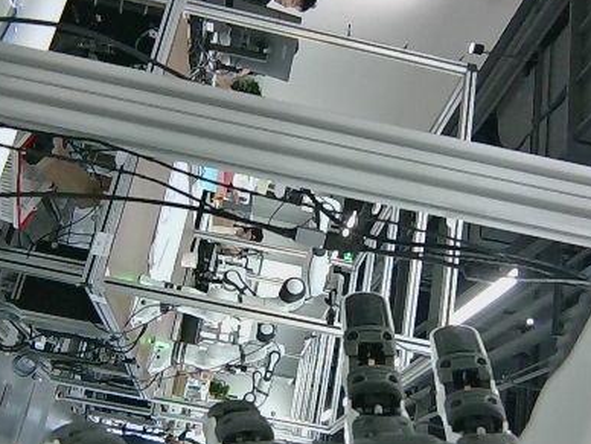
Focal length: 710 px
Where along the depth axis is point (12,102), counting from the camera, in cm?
The camera is 55.2cm from point (12,102).
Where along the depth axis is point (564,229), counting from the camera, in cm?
The camera is 57.9cm from point (564,229).
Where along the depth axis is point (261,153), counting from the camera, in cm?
The camera is 56.8cm from point (261,153).
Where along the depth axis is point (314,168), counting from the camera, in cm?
The camera is 57.3cm from point (314,168).
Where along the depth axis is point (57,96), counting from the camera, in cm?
The camera is 55.4cm from point (57,96).
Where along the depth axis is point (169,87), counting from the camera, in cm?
The camera is 56.9cm from point (169,87).
